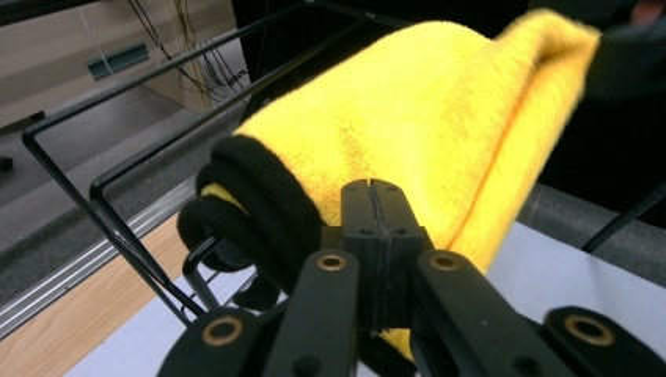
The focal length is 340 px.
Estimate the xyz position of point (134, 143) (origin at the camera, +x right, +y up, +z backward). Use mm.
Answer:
(-875, 198, -1490)

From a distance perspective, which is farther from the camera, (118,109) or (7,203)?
(118,109)

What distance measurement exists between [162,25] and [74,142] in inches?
26.55

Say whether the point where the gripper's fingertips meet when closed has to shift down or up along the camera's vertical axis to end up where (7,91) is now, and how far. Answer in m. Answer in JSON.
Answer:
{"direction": "up", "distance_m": 0.296}

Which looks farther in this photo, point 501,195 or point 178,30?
point 178,30

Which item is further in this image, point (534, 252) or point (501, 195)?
point (534, 252)

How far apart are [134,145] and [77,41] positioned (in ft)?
1.599

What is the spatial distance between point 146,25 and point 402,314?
1486 mm

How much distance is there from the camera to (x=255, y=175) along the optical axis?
12.0 centimetres

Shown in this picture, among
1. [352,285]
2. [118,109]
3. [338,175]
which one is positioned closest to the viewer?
[352,285]

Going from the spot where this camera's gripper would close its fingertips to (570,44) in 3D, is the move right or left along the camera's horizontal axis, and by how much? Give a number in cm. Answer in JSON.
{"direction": "right", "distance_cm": 8.9}

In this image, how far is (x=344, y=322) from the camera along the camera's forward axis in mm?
54

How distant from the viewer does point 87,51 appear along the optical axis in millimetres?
1122

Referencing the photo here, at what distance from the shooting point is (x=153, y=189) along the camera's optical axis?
136.6 cm

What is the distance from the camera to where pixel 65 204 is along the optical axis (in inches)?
49.16

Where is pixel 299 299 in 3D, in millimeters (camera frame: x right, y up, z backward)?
(-6, -19, -60)

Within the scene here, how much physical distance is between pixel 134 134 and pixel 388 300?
68.47 inches

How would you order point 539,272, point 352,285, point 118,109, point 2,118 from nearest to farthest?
point 352,285 < point 539,272 < point 2,118 < point 118,109

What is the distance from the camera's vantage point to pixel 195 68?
57.80 inches

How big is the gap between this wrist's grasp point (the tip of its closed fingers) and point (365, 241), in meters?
0.036

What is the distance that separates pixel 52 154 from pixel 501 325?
1.839m

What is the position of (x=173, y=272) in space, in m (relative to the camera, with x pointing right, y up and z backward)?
(-0.193, -0.101, -0.409)

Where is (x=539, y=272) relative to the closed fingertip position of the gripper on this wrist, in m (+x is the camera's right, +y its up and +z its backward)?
(0.230, -0.090, -0.281)

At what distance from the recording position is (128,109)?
1670mm

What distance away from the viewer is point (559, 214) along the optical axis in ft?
3.981

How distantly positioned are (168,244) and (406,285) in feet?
1.407

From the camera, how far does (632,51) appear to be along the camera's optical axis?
0.109m
